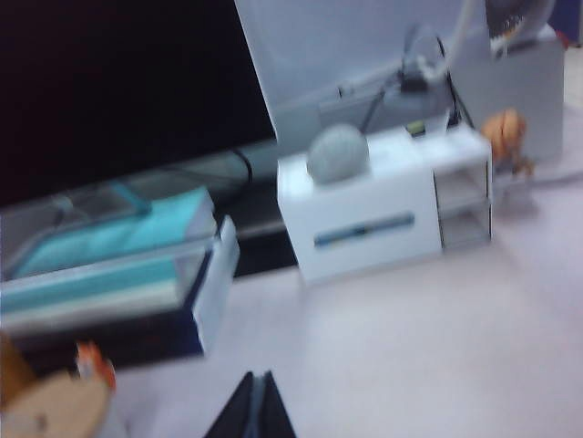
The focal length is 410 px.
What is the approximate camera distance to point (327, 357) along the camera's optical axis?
416mm

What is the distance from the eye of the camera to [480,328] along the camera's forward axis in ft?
1.300

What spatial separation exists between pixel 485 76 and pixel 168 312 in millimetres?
506

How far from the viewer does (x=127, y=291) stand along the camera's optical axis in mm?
482

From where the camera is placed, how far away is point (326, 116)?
595 millimetres

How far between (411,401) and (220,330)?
237mm

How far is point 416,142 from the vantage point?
1.657 ft

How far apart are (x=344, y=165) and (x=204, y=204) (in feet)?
0.774

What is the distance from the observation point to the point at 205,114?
44.1 cm

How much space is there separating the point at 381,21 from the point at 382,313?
39.8 cm

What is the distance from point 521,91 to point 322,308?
1.318 feet

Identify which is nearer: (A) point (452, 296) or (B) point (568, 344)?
(B) point (568, 344)

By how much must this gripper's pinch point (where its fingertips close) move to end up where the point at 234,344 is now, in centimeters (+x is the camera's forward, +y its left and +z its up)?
(37.3, 6.1, -10.6)

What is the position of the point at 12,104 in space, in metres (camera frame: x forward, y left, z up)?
(0.443, 0.304, 0.121)

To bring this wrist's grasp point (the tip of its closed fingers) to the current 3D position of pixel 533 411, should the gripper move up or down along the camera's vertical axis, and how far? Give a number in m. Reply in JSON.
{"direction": "down", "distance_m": 0.111}

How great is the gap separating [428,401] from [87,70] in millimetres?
449

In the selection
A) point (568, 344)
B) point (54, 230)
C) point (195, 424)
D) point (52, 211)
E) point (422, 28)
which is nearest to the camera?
point (568, 344)

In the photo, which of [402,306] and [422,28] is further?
[422,28]

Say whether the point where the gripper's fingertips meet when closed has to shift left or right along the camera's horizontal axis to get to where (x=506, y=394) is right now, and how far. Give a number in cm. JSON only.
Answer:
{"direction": "right", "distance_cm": 17.8}

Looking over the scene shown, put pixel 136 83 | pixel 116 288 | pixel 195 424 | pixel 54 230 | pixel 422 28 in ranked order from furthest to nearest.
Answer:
pixel 54 230
pixel 422 28
pixel 116 288
pixel 136 83
pixel 195 424

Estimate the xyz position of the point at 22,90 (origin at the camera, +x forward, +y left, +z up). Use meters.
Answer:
(0.436, 0.288, 0.133)

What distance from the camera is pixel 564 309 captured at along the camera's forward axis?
1.277ft

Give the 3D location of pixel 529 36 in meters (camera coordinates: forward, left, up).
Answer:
(0.572, -0.321, 0.248)

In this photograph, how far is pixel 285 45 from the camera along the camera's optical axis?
0.593m

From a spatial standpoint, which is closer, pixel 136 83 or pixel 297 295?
pixel 136 83

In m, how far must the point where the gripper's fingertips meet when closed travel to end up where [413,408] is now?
0.297

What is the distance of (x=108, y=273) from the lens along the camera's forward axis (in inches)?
19.00
